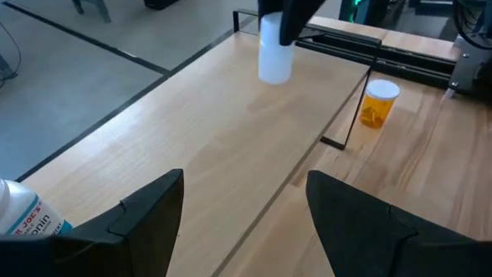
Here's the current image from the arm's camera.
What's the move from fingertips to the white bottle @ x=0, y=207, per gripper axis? left by 13.1 cm / down by 2.9 cm / forward by 2.4 cm
